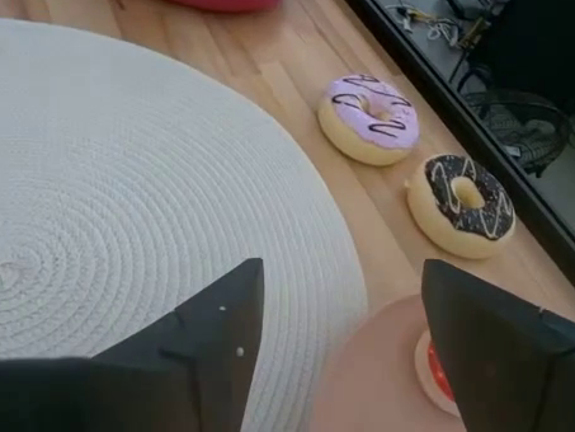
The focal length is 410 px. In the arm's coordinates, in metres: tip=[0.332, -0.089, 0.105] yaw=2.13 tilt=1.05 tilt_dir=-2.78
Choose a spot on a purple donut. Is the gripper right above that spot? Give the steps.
Purple donut: at (371, 114)
Spot straight below the gripper: (255, 387)
Offset right in the picture ~ 0.070 m
Offset up in the picture ~ 0.203 m
Picture right, in the arm's axes = (cos(yaw), sin(yaw)) = (cos(2.13), sin(2.13)) = (-0.531, 0.848)
Picture up, in the arm's axes = (-sin(yaw), cos(yaw)) = (-0.848, -0.531)
Move = offset right * picture right + offset up * picture up = 0.070 * (-0.531, 0.848) + 0.203 * (-0.848, -0.531) = (-0.209, -0.048) m
Target = tip + move = (0.332, -0.089) + (-0.209, -0.048) = (0.123, -0.137) m
Distance to move = sqrt((-0.209)**2 + (-0.048)**2) = 0.214 m
Lined up (within 0.02 m)? 0.214 >= 0.02, so no
